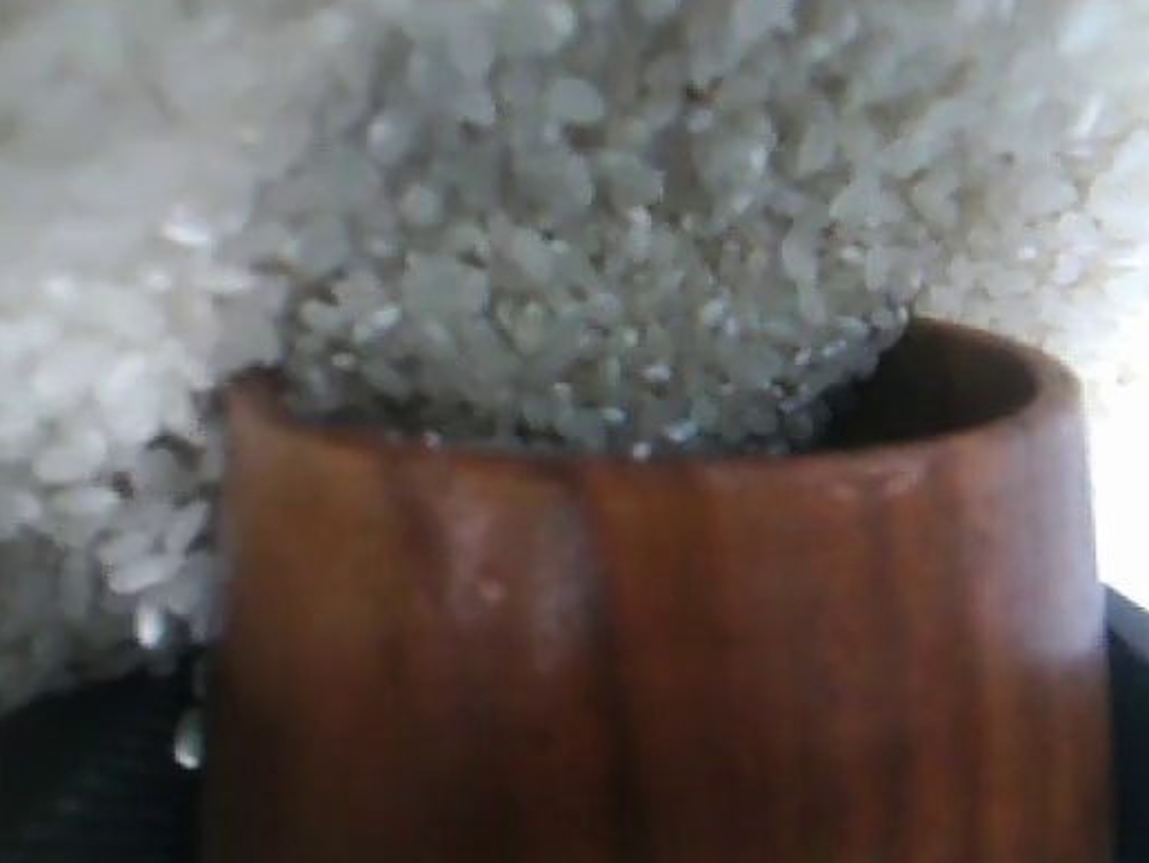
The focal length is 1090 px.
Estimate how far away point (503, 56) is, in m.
0.07
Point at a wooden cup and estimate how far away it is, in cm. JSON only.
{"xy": [552, 712], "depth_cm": 6.8}
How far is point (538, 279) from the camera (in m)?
0.09
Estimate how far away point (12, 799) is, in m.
0.07
